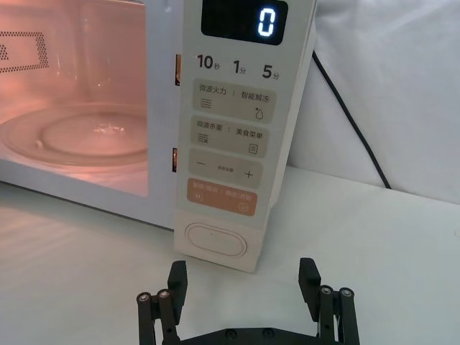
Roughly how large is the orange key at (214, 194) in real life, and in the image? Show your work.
Actual size ≈ 6.0 cm
Edge pixels: (187, 188), (256, 205)
Size in pixels = √((256 − 187)² + (205 − 188)²) = 71 px
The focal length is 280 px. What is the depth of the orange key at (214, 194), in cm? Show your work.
Distance = focal length × actual size / size in pixels = 280 × 6.0 / 71 = 23.7 cm
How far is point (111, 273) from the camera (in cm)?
26.2
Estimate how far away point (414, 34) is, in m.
0.386
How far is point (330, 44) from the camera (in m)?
0.427
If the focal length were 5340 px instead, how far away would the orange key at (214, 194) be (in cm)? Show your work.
Distance = focal length × actual size / size in pixels = 5340 × 6.0 / 71 = 451.3 cm
